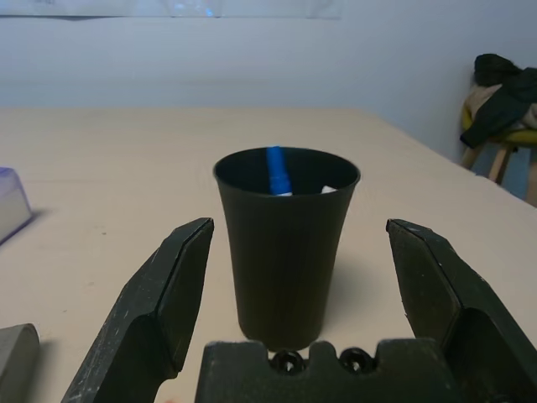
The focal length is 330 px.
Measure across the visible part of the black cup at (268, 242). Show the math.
Physical span ≈ 12.8 cm
Endpoints: (245, 335), (293, 148)
Apparent span = √((293 − 245)² + (335 − 148)²) = 193 px
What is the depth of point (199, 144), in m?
0.64
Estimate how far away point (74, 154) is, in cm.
58.7
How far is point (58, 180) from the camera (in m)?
0.47
